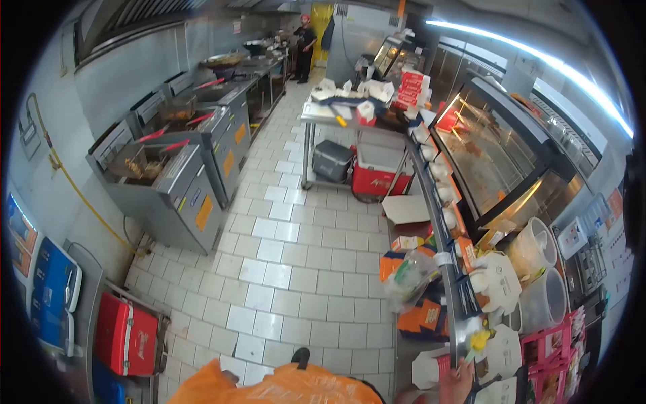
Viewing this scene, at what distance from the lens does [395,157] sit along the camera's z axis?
1.641m

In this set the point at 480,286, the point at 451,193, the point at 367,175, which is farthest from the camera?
the point at 367,175

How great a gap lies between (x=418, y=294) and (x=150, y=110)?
208.5cm

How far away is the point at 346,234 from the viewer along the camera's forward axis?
5.867 ft

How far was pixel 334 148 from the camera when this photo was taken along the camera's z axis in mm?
1659

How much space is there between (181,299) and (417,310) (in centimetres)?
148.4

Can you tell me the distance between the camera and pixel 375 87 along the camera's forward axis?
1440 mm

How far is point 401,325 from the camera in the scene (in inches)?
38.66

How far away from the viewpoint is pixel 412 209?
1.777 meters

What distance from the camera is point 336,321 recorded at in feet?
4.272

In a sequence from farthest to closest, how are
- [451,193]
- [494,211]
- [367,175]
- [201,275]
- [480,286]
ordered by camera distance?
1. [367,175]
2. [201,275]
3. [451,193]
4. [494,211]
5. [480,286]

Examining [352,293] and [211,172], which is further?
[352,293]

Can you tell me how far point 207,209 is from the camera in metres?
1.254

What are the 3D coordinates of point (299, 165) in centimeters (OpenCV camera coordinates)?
(-27.6, -39.3, 218.1)

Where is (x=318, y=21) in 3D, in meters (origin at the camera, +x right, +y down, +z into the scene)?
(-0.093, -2.756, 2.245)

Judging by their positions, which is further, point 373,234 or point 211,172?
point 373,234

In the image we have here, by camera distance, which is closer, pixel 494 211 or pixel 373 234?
pixel 494 211

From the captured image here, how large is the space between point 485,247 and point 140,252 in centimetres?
250.2

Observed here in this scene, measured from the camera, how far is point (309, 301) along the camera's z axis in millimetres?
1382

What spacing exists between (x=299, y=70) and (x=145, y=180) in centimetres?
351.6

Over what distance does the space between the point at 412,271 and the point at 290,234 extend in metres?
1.026

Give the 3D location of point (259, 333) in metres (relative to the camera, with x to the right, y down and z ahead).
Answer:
(-0.425, 0.856, 1.099)

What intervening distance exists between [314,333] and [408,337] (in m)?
0.631
